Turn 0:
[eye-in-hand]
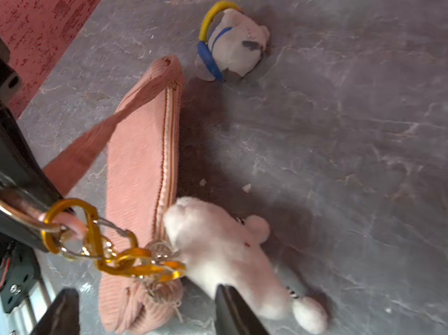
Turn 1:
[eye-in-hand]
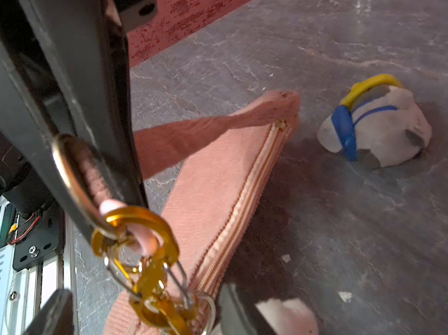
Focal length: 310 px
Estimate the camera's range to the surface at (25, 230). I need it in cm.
37.9

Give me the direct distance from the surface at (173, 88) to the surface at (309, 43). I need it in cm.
21.7

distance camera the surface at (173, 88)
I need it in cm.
52.0

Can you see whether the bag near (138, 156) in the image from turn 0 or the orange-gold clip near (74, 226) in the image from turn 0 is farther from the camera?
bag

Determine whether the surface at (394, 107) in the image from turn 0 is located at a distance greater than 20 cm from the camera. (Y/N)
Y

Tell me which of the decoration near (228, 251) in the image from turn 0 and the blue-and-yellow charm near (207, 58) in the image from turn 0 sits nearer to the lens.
decoration

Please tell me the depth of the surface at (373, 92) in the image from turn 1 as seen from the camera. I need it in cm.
33.1

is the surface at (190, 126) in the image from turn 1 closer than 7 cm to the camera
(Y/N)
N

